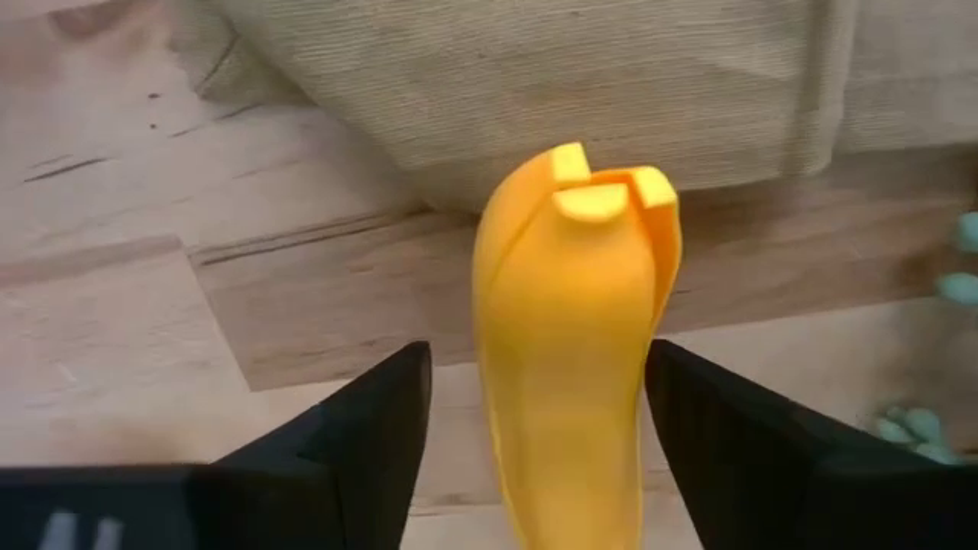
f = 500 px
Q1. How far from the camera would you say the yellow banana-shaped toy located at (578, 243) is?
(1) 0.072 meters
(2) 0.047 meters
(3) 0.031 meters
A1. (1) 0.072 meters

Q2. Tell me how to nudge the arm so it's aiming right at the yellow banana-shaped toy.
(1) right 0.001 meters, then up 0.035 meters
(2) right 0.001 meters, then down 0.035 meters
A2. (1) right 0.001 meters, then up 0.035 meters

